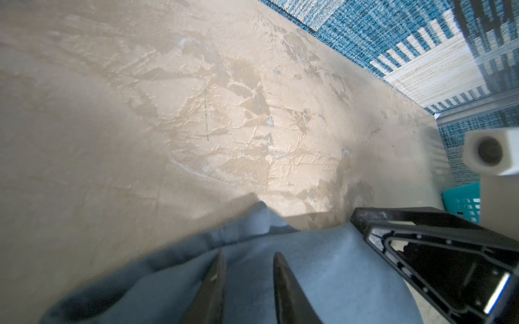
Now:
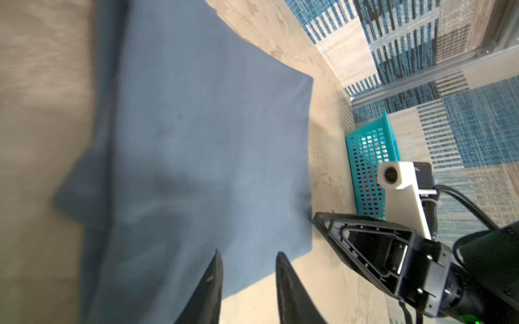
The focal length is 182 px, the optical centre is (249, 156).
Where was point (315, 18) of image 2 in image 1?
[386, 51]
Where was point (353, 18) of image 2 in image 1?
[451, 36]
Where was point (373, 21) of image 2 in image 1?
[489, 31]
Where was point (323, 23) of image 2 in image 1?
[399, 53]
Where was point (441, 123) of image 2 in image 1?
out of view
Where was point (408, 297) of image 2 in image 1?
moved
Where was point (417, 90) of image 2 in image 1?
out of view
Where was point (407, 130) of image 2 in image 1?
out of view
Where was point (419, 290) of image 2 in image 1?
out of view
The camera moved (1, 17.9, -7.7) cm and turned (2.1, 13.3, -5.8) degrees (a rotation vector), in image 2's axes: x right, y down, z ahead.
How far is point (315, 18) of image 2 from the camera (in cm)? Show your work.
Same point in image 1: (386, 51)
Lens distortion: small, but non-square pixels can throw off triangulation
Depth ≈ 43.8 cm
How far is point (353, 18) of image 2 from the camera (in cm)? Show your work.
Same point in image 1: (451, 36)
Lens distortion: small, but non-square pixels can throw off triangulation
Depth ≈ 44.3 cm
